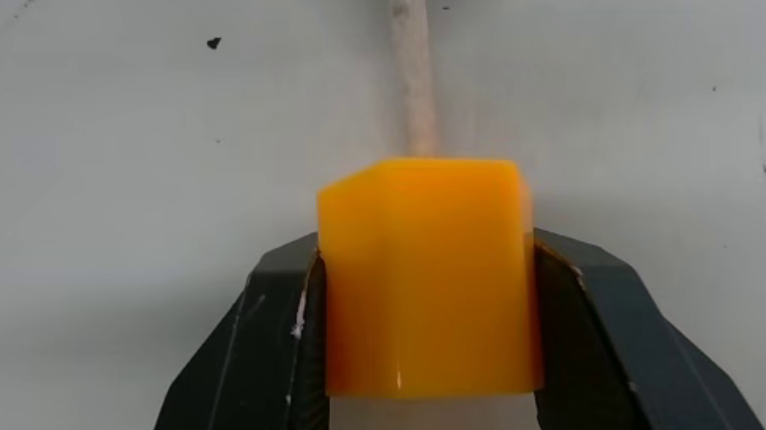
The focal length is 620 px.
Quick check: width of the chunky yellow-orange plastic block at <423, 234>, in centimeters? 2.7 centimeters or so.
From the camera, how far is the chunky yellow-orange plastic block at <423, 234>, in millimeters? 77 millimeters from the camera.
